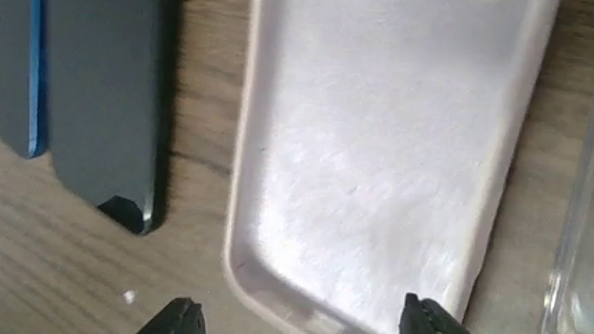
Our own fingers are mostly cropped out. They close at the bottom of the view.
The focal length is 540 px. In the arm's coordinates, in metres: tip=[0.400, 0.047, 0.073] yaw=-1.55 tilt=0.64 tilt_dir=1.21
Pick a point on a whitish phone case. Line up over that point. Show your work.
Whitish phone case: at (395, 60)
Going straight down, the gripper lands at: (434, 226)
Error right in the picture: about -0.013 m
Error up in the picture: about 0.043 m
Picture right, in the arm's axes = (cos(yaw), sin(yaw)) = (cos(-1.55), sin(-1.55)) = (0.021, -1.000)
Picture up, in the arm's axes = (-sin(yaw), cos(yaw)) = (1.000, 0.021)
Move = error right * picture right + error up * picture up = -0.013 * (0.021, -1.000) + 0.043 * (1.000, 0.021) = (0.043, 0.014) m
Target = tip + move = (0.400, 0.047) + (0.043, 0.014) = (0.443, 0.061) m
Length of the move = sqrt(0.043^2 + 0.014^2) = 0.045 m
Lined up before moving (within 0.02 m)? 0.045 >= 0.02, so no
